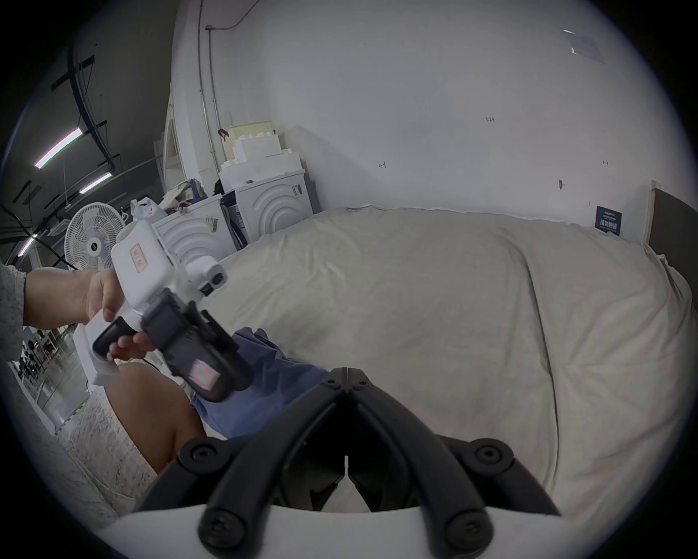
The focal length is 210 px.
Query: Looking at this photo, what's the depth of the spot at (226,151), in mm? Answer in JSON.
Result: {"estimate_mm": 1216}
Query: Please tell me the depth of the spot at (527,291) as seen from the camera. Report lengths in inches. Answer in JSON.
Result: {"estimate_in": 12.0}
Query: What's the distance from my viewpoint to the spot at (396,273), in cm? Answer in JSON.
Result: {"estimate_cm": 47.7}
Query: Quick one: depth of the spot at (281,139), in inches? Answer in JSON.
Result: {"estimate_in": 58.7}
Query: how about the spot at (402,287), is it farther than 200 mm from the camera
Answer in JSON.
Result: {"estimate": true}
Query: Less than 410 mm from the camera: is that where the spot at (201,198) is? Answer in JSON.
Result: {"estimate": false}
